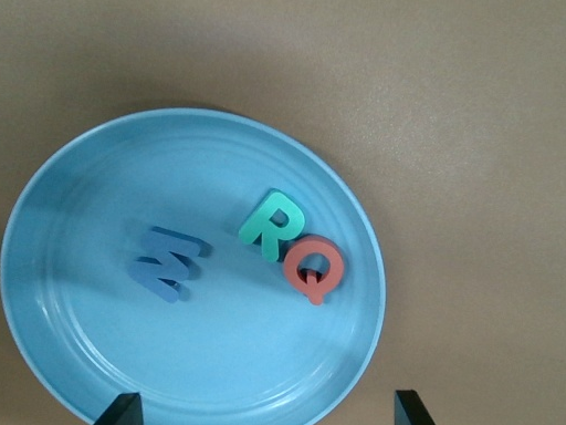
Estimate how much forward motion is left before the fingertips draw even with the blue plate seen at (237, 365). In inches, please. 3.6 inches
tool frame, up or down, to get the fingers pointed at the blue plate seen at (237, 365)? Down
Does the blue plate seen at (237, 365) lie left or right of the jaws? Left
